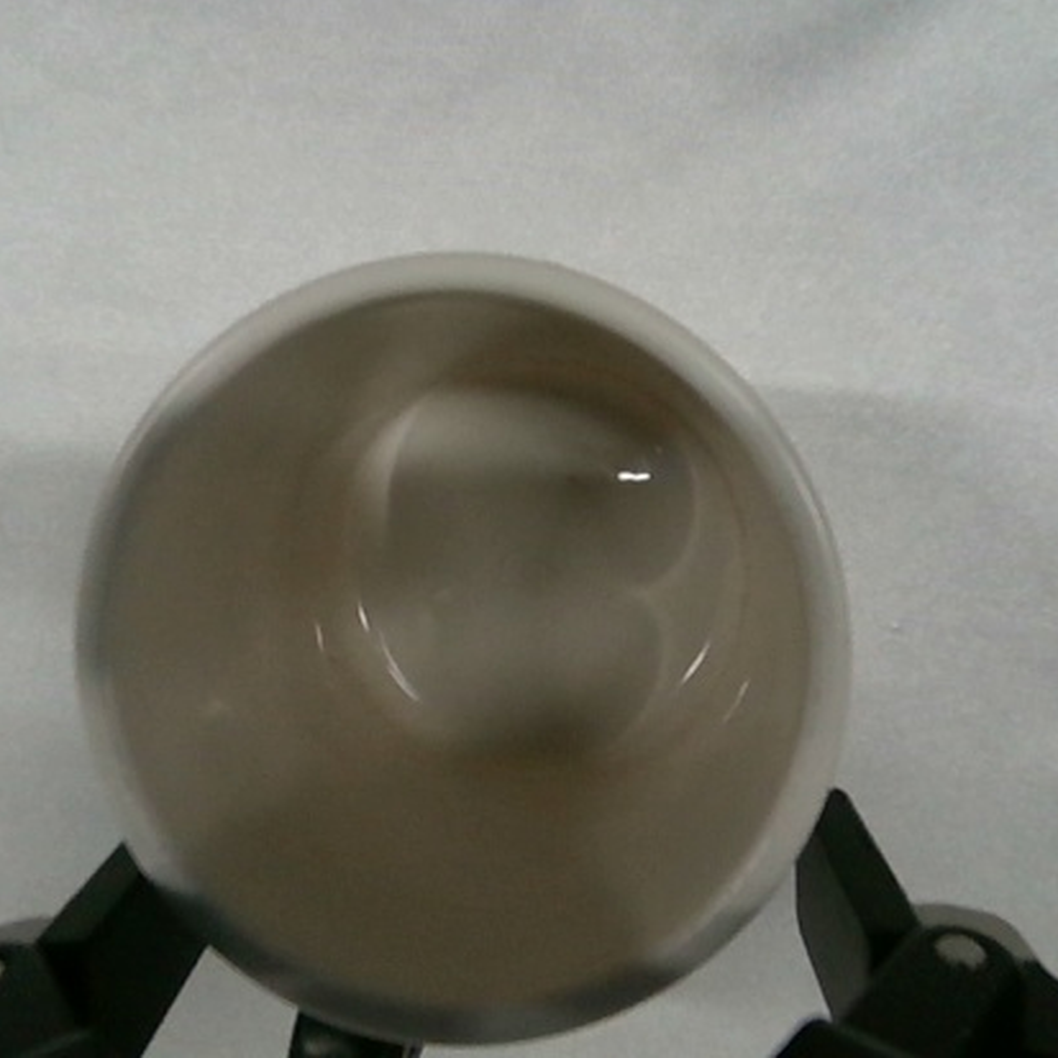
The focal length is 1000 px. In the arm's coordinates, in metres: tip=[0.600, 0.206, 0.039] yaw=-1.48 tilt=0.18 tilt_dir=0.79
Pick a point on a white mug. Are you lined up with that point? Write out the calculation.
White mug: at (467, 649)
Spot straight below the gripper: (506, 808)
Offset right in the image: about -0.012 m
Offset up in the image: about 0.021 m
Image right, in the arm's axes = (cos(yaw), sin(yaw)) = (cos(-1.48), sin(-1.48)) = (0.091, -0.996)
Image up, in the arm's axes = (-sin(yaw), cos(yaw)) = (0.996, 0.091)
Move = offset right * image right + offset up * image up = -0.012 * (0.091, -0.996) + 0.021 * (0.996, 0.091) = (0.020, 0.014) m
Target = tip + move = (0.600, 0.206) + (0.020, 0.014) = (0.620, 0.220) m
Distance to move = sqrt(0.020^2 + 0.014^2) = 0.024 m
Lined up (within 0.02 m)? 0.024 >= 0.02, so no
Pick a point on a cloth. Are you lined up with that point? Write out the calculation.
Cloth: at (984, 129)
Spot straight below the gripper: (506, 808)
Offset right in the image: about 0.089 m
Offset up in the image: about 0.121 m
Image right, in the arm's axes = (cos(yaw), sin(yaw)) = (cos(-1.48), sin(-1.48)) = (0.091, -0.996)
Image up, in the arm's axes = (-sin(yaw), cos(yaw)) = (0.996, 0.091)
Move = offset right * image right + offset up * image up = 0.089 * (0.091, -0.996) + 0.121 * (0.996, 0.091) = (0.129, -0.078) m
Target = tip + move = (0.600, 0.206) + (0.129, -0.078) = (0.729, 0.128) m
Distance to move = sqrt(0.129^2 + (-0.078)^2) = 0.151 m
Lined up (within 0.02 m)? 0.151 >= 0.02, so no
